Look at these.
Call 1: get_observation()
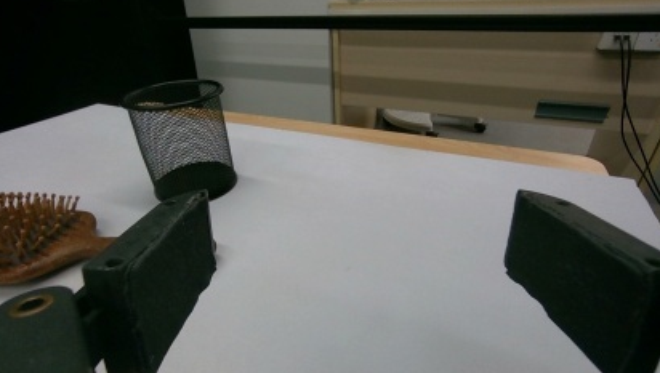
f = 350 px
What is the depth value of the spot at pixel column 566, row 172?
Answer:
~0.364 m
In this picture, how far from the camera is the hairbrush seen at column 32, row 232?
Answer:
~0.261 m
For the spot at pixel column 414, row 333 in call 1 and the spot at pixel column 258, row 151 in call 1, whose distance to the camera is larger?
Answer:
the spot at pixel column 258, row 151 in call 1
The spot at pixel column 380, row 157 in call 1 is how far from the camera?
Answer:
~0.410 m
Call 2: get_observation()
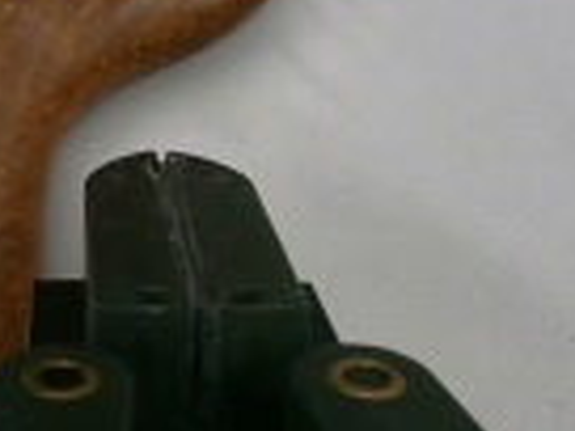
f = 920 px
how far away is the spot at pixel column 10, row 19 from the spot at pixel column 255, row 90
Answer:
~0.038 m
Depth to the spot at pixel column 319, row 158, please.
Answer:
~0.138 m
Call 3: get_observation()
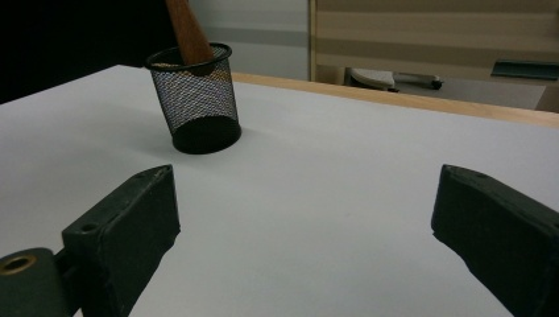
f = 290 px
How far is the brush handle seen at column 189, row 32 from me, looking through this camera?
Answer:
~0.299 m
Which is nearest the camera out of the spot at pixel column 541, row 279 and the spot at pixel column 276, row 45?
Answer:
the spot at pixel column 541, row 279
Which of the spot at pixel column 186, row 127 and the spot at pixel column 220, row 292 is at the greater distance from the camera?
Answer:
the spot at pixel column 186, row 127
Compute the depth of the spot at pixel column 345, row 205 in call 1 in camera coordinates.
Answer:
~0.324 m
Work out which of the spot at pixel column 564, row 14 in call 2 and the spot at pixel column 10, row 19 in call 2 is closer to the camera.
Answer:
the spot at pixel column 10, row 19 in call 2
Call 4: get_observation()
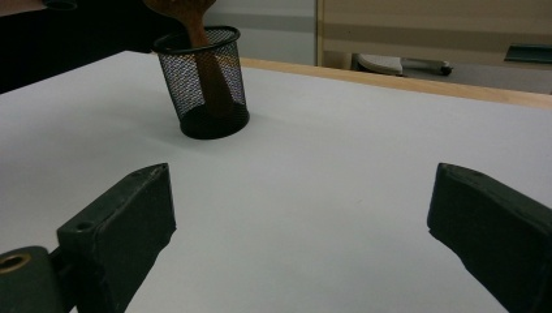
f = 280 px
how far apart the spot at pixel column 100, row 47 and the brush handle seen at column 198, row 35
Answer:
~0.996 m
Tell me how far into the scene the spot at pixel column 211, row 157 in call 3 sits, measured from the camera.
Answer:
~0.312 m
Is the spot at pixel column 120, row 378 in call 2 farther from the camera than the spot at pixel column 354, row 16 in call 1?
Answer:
no
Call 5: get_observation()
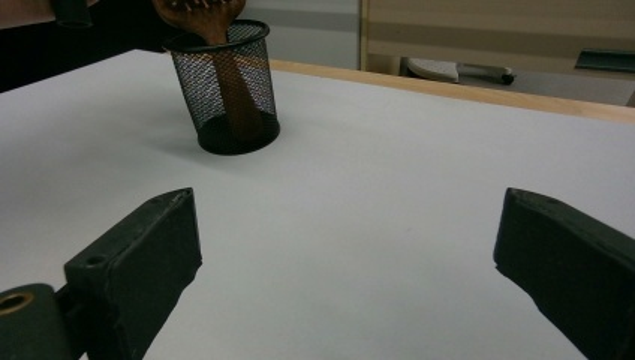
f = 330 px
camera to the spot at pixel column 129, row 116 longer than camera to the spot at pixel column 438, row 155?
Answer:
yes
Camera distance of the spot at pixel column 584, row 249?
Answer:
~0.065 m
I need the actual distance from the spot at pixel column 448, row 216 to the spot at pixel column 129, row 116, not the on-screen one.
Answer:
~0.363 m
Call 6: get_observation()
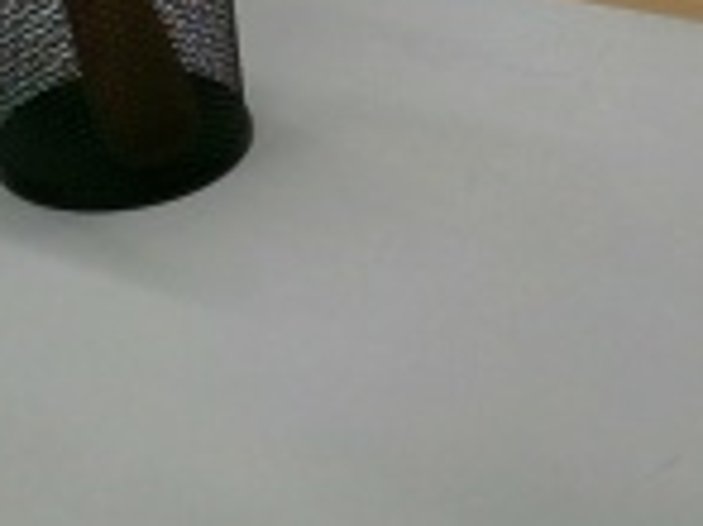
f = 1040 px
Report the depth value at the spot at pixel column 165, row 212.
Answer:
~0.302 m
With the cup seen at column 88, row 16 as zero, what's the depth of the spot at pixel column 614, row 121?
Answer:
~0.065 m
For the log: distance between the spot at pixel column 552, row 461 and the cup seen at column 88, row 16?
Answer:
~0.164 m
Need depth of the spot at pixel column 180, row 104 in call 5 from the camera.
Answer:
~0.404 m
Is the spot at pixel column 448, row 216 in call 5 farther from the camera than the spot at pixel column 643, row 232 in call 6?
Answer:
no
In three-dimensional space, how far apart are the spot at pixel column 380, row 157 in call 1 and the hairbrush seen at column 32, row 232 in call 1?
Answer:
~0.330 m
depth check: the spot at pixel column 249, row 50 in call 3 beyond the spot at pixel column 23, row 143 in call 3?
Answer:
yes
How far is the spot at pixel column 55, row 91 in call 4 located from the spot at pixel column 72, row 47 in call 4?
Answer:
~0.658 m
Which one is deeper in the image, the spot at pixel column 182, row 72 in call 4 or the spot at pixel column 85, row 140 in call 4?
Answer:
the spot at pixel column 85, row 140 in call 4
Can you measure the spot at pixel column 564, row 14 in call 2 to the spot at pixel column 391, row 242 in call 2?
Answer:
~0.046 m
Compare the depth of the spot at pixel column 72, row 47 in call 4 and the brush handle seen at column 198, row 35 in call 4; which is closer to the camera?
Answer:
the brush handle seen at column 198, row 35 in call 4
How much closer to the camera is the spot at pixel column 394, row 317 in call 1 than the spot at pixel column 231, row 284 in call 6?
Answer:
0.061 m
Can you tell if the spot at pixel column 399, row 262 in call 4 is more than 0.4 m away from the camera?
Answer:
no
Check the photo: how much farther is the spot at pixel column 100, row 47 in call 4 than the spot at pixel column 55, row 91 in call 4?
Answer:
~0.601 m
